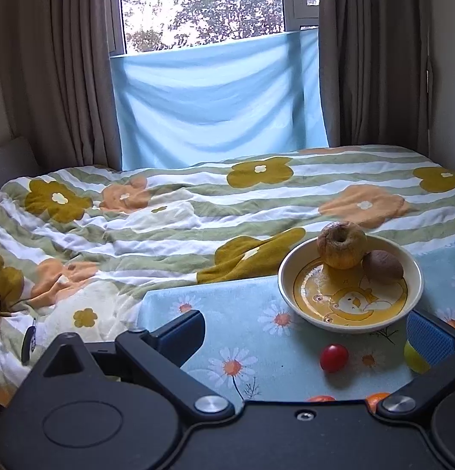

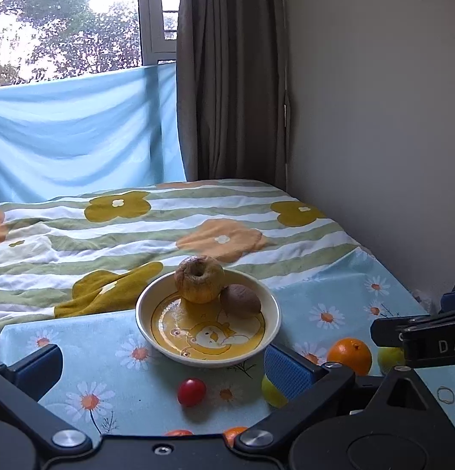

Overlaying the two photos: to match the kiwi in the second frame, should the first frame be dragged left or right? Left.
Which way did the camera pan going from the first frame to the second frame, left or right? Right.
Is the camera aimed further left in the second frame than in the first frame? No.
